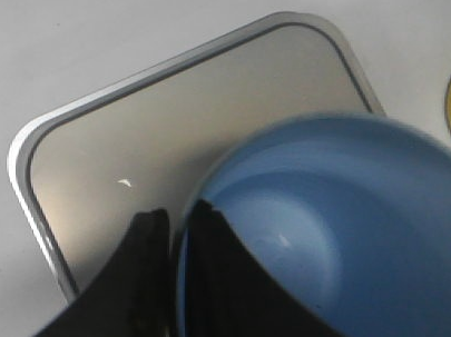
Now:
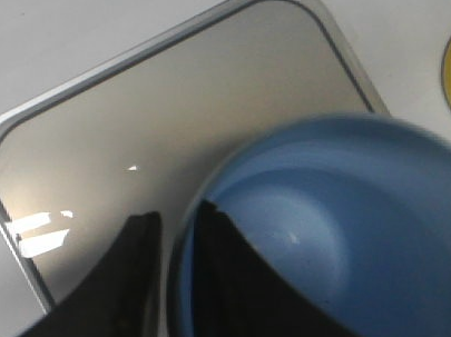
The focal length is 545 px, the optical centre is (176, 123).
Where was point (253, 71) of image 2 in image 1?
[274, 90]
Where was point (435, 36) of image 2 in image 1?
[441, 68]
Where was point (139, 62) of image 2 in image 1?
[170, 76]
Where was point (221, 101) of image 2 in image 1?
[243, 116]
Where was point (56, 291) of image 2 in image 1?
[82, 284]
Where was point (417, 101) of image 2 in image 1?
[421, 128]
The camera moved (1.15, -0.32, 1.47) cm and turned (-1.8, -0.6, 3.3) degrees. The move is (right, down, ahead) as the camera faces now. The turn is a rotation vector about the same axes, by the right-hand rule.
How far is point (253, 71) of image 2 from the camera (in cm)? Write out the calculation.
Match in image 1: (274, 90)
Lens distortion: small
Corrected for the turn = (274, 90) rotated by (1.8, 0.6, -3.3) degrees = (278, 67)
Disparity in x = 278 − 253 = 25 px
Pixels from centre = 278 − 176 = 102 px
Depth = (focal length × move right − pixels from centre × move ahead) / disparity = (545 × 1.15 − 102 × 1.47) / 25 = (626.75 − 149.94) / 25 = 476.81 / 25 = 19.1 cm
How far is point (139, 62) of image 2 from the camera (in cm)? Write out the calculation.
Match in image 1: (170, 76)
Lens distortion: small
Corrected for the turn = (170, 76) rotated by (1.8, 0.6, -3.3) degrees = (172, 59)
Disparity in x = 172 − 139 = 33 px
Pixels from centre = 172 − 176 = -4 px
Depth = (focal length × move right − pixels from centre × move ahead) / disparity = (545 × 1.15 − (-4) × 1.47) / 33 = (626.75 − (-5.88)) / 33 = 632.63 / 33 = 19.2 cm
